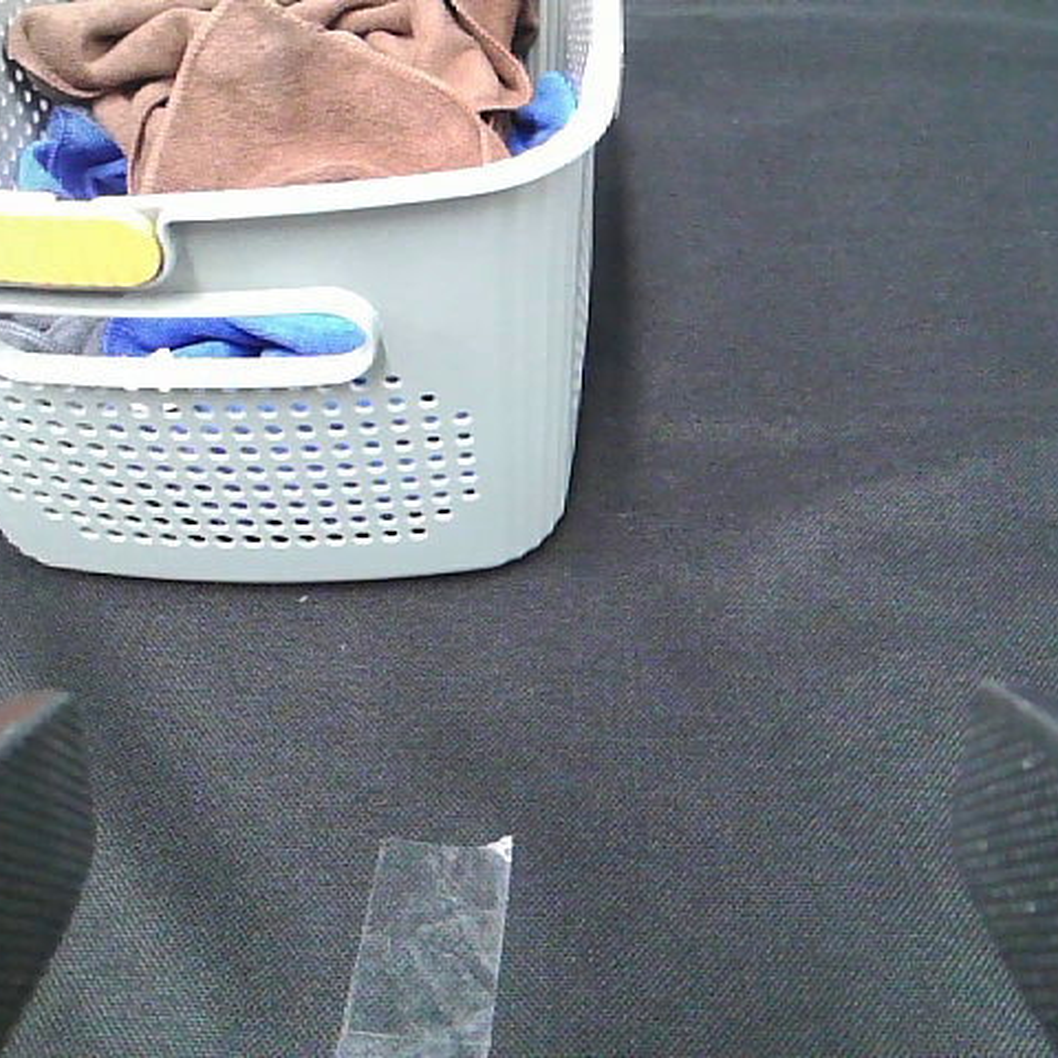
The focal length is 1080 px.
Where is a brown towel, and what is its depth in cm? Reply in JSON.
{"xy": [265, 89], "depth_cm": 45.2}
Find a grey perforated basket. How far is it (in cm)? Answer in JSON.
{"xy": [265, 463], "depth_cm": 36.4}
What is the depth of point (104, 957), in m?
0.341
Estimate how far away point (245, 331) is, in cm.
40.5
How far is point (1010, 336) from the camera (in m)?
0.511
